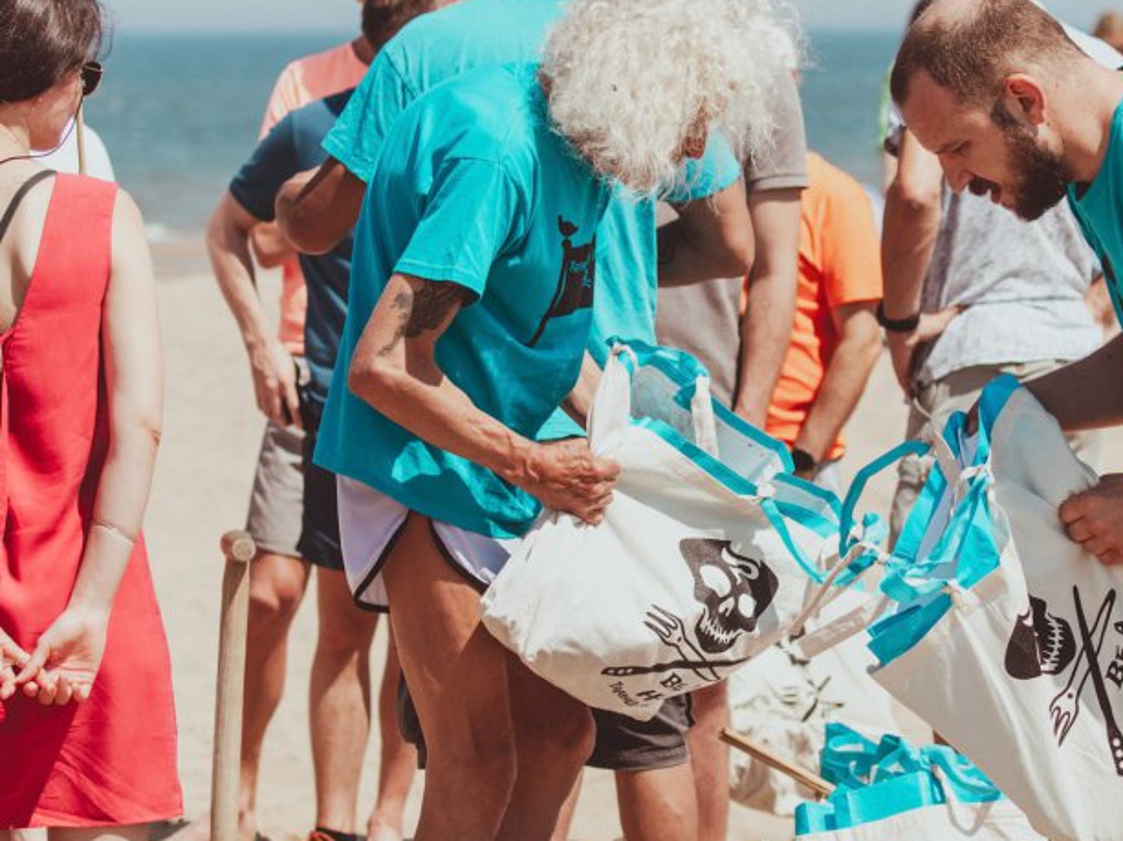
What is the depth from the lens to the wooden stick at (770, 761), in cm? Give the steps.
Edges: (721, 729), (830, 794)
Actual span parallel to the image plane ≈ 23.2 cm
Apparent span = √((830 - 721)² + (794 - 729)²) = 127 px
Focal length ≈ 3850 px
Depth = focal length · actual span / apparent span = 3850 · 23.2 / 127 = 703.3 cm
